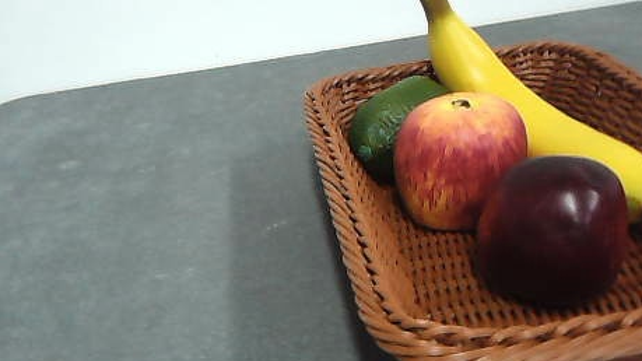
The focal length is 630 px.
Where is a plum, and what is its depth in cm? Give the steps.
Pixel: (550, 227)
Opposite edges: (537, 305), (570, 156)
Size in the image = sqrt((570 - 537)^2 + (305 - 156)^2) = 153 px
Actual size ≈ 6.8 cm
Distance = focal length * actual size / size in the image = 630 * 6.8 / 153 = 28.0 cm
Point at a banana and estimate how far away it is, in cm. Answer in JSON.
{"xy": [533, 107], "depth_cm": 36.9}
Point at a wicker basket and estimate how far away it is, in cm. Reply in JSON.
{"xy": [491, 358], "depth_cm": 20.4}
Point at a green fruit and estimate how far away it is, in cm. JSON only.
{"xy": [386, 121], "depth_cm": 38.2}
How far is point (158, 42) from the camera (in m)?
0.688
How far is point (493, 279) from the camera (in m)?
0.301
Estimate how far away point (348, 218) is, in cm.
28.4
